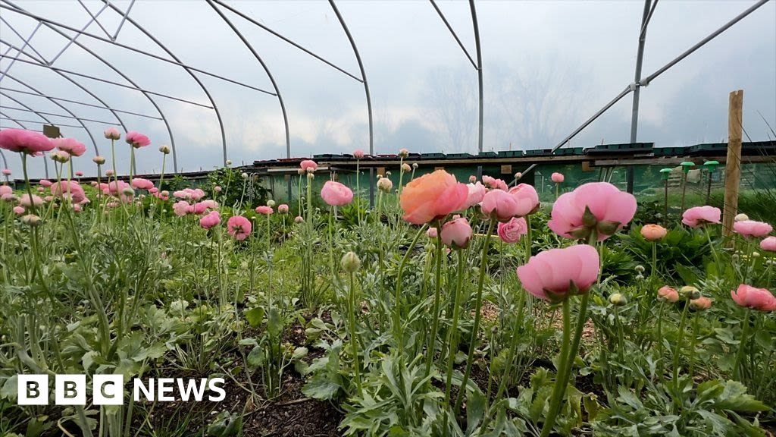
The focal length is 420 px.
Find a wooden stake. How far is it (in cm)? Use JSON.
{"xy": [733, 159], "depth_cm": 191.7}
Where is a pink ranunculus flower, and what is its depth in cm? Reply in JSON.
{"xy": [592, 211], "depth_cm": 39.8}
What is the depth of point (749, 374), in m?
0.78
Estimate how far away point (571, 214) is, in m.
0.41
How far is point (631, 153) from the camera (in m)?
2.82
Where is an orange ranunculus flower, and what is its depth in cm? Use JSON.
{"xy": [432, 196], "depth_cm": 46.8}
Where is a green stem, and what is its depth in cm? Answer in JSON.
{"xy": [477, 314], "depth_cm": 53.8}
